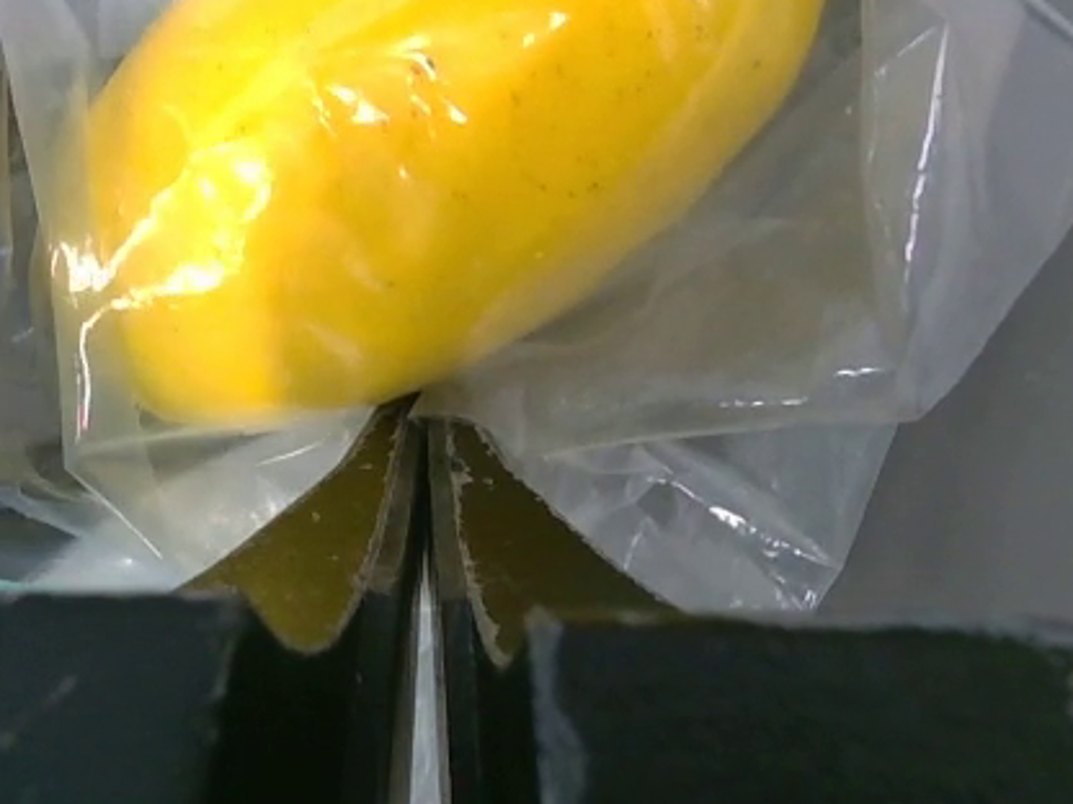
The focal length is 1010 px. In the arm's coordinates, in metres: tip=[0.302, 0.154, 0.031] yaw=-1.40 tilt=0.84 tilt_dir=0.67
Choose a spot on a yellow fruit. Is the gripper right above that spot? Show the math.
Yellow fruit: at (452, 135)
Spot straight below the gripper: (480, 377)
Offset right in the image ~ 0.022 m, after correcting for the viewing angle (in raw pixels, the point is left of the landing spot)
Offset up in the image ~ 0.040 m
Image right, in the arm's axes = (cos(yaw), sin(yaw)) = (cos(-1.40), sin(-1.40)) = (0.170, -0.985)
Image up, in the arm's axes = (-sin(yaw), cos(yaw)) = (0.985, 0.170)
Move = offset right * image right + offset up * image up = 0.022 * (0.170, -0.985) + 0.040 * (0.985, 0.170) = (0.043, -0.015) m
Goal = tip + move = (0.302, 0.154) + (0.043, -0.015) = (0.345, 0.139) m
Length of the move = sqrt(0.043**2 + (-0.015)**2) = 0.046 m
Lined up (within 0.02 m)? 0.046 >= 0.02, so no
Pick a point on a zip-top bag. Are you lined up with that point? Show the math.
Zip-top bag: at (968, 158)
Spot straight below the gripper: (480, 377)
Offset right in the image ~ 0.068 m
Offset up in the image ~ 0.038 m
Image right, in the arm's axes = (cos(yaw), sin(yaw)) = (cos(-1.40), sin(-1.40)) = (0.170, -0.985)
Image up, in the arm's axes = (-sin(yaw), cos(yaw)) = (0.985, 0.170)
Move = offset right * image right + offset up * image up = 0.068 * (0.170, -0.985) + 0.038 * (0.985, 0.170) = (0.049, -0.061) m
Goal = tip + move = (0.302, 0.154) + (0.049, -0.061) = (0.351, 0.093) m
Length of the move = sqrt(0.049**2 + (-0.061)**2) = 0.078 m
Lined up (within 0.02 m)? 0.078 >= 0.02, so no
